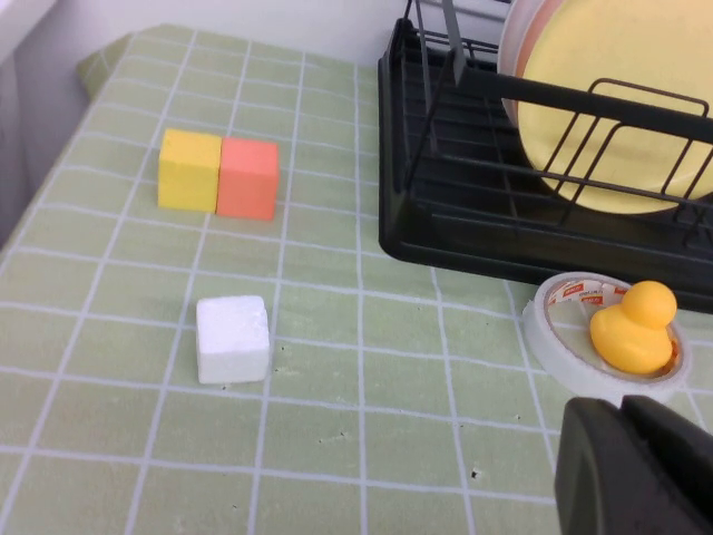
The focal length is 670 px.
How wide should I open the fingers to get around the white box @ x=234, y=333, in millimeters? Format: JSON
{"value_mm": 34}
What depth would a depth sensor at the camera report for the yellow plate, in millimeters? Format: JSON
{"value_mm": 448}
